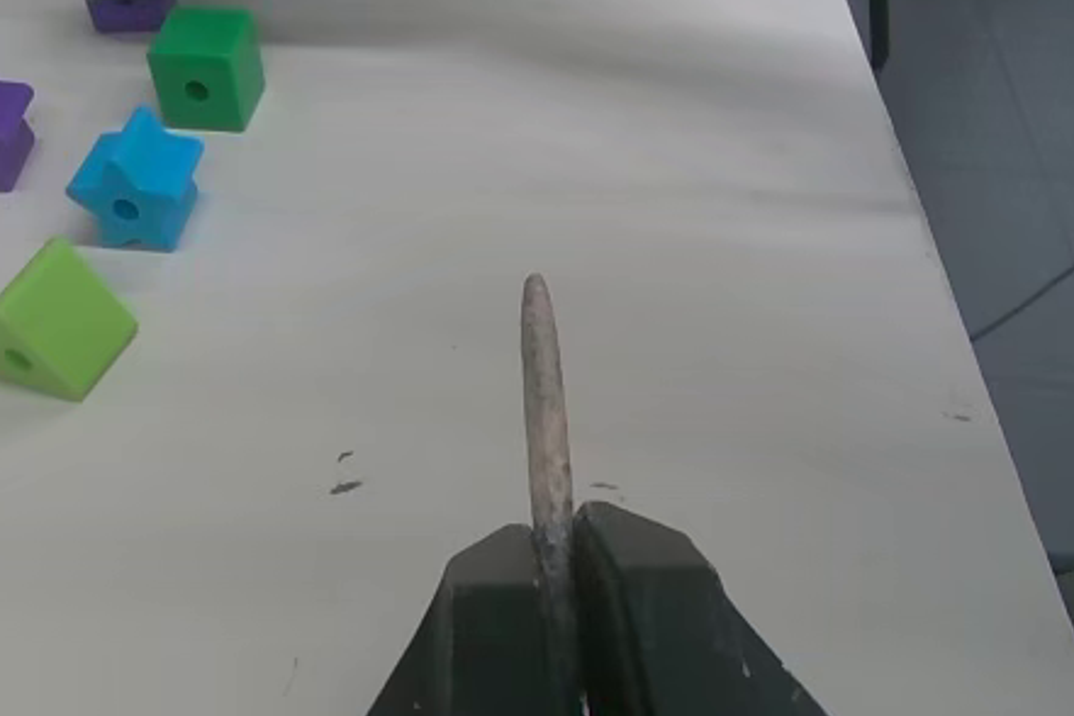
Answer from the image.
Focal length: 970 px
need distance the dark green cube at (205, 59) to the blue block at (135, 181)
Use m.
=> 0.062 meters.
Looking at the picture, what's the actual width of the light green wedge-shaped block at (59, 327) in m?
=> 0.031 meters.
What is the depth value of the dark green cube at (205, 59) in m?
=> 0.306 meters.
